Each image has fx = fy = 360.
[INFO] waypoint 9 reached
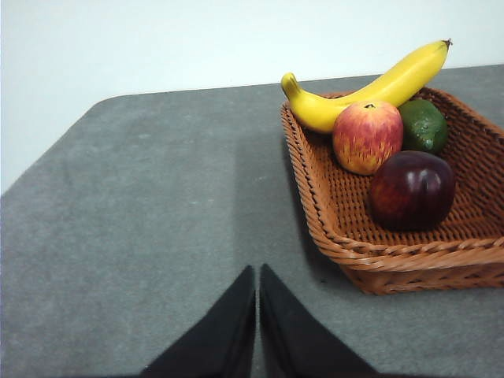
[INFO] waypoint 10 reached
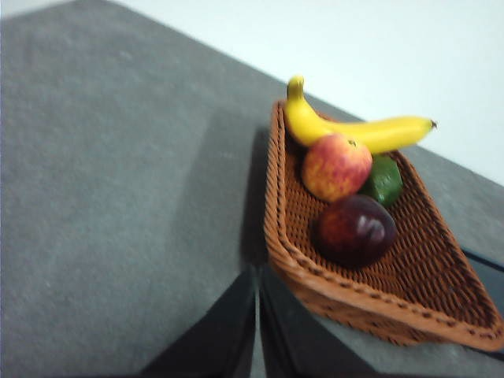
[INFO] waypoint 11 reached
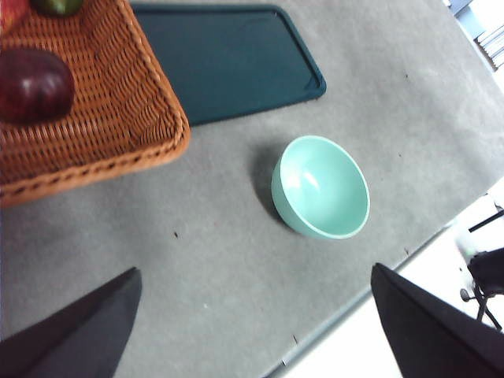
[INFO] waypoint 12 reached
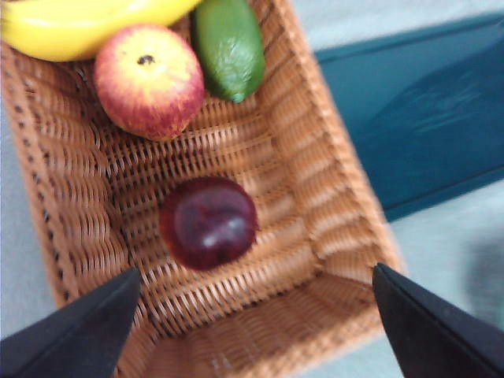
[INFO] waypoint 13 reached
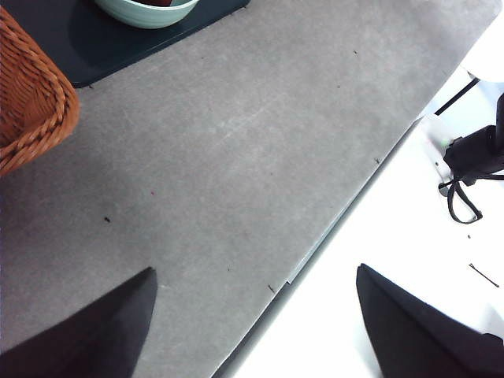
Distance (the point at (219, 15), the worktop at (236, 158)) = 17cm
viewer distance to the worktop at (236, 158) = 36cm
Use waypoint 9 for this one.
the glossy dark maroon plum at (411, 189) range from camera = 26cm
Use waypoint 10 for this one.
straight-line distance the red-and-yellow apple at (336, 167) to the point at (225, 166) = 12cm
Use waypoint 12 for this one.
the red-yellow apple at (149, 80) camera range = 21cm
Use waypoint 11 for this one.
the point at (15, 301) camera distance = 27cm
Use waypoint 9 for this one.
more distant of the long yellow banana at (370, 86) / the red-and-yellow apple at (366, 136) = The long yellow banana
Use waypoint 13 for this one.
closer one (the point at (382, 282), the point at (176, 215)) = The point at (382, 282)
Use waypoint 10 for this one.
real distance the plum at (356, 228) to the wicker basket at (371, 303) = 7cm
